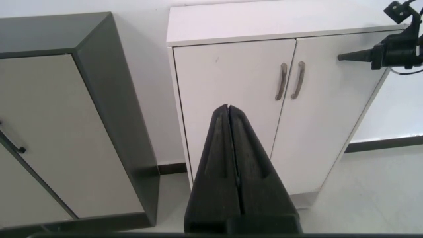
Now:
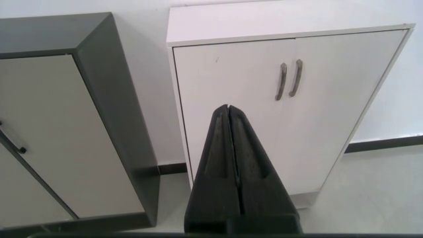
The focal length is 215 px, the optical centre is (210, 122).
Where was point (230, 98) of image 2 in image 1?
[230, 98]
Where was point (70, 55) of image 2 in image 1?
[70, 55]
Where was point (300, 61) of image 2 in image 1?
[302, 62]
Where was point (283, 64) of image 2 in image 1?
[284, 64]
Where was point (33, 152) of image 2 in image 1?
[32, 152]
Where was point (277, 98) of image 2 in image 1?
[277, 98]
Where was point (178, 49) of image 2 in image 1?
[178, 48]
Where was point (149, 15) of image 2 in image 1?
[149, 15]
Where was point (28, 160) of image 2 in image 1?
[27, 160]
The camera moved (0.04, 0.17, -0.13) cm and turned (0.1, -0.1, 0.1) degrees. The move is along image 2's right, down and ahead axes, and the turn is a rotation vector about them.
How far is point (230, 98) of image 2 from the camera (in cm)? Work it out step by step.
Same point in image 1: (230, 98)
Lens distortion: small
Without the rotation = (230, 98) rotated by (-0.1, 0.1, -0.1) degrees = (230, 98)
Shift in x = 230 − 230 = 0 px, too small to triangulate
Depth by eye ≈ 51.5 cm
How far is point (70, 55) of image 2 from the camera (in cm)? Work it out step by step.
Same point in image 1: (70, 55)
Lens distortion: small
Without the rotation = (70, 55) rotated by (-0.1, 0.1, -0.1) degrees = (70, 56)
Shift in y = 56 − 55 = 1 px, too small to triangulate
Depth by eye ≈ 42.1 cm
